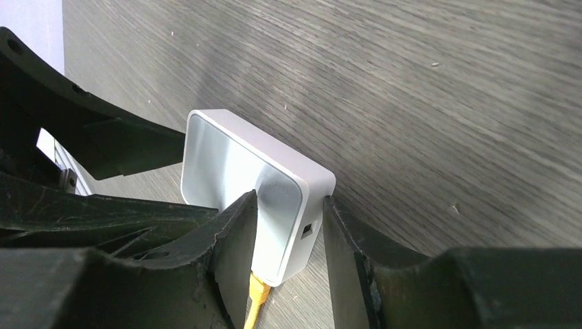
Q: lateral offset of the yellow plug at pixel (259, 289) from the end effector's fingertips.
Left 1.8cm

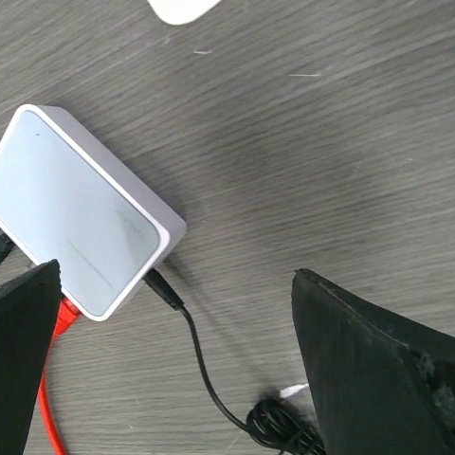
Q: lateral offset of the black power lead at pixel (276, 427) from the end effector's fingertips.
Right 5.1cm

